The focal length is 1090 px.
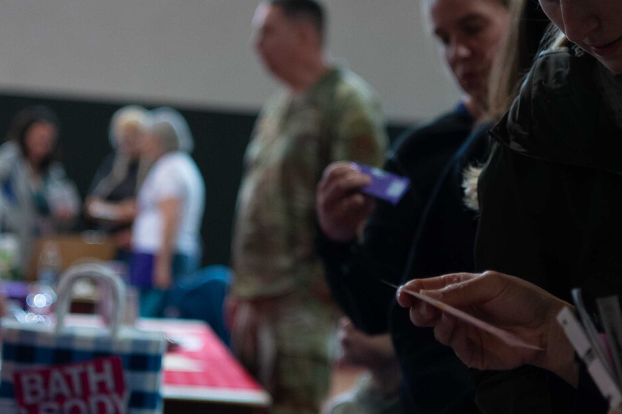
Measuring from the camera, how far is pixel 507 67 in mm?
1426

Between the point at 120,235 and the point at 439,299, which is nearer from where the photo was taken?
the point at 439,299

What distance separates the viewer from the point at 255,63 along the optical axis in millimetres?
7598

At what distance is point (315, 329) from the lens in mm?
3311

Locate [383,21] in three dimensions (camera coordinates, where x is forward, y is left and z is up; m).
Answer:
(7.48, -0.50, 1.28)

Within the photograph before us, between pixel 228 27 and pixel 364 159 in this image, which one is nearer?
pixel 364 159

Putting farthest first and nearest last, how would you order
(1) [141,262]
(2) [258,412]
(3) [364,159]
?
1. (1) [141,262]
2. (3) [364,159]
3. (2) [258,412]

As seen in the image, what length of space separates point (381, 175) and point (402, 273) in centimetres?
15

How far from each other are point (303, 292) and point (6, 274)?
2548 mm

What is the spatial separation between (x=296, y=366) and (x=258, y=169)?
0.64m

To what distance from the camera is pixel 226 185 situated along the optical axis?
773cm

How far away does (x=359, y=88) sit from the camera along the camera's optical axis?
3.28 metres

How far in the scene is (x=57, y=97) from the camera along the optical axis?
24.6ft

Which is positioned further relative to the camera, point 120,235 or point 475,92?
point 120,235

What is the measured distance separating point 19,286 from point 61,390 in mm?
3089

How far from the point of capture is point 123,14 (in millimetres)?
7462

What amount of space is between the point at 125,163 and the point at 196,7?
1.30 m

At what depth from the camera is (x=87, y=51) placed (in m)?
7.47

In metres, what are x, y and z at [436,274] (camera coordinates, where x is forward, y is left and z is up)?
(1.37, -0.16, -0.08)

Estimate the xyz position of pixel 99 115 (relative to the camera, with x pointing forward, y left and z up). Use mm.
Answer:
(7585, 1471, 638)

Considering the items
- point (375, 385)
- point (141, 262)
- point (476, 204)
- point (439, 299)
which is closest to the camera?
point (439, 299)

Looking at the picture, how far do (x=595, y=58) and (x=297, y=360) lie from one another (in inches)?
88.6

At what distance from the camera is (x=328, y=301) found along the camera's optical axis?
3.32 meters
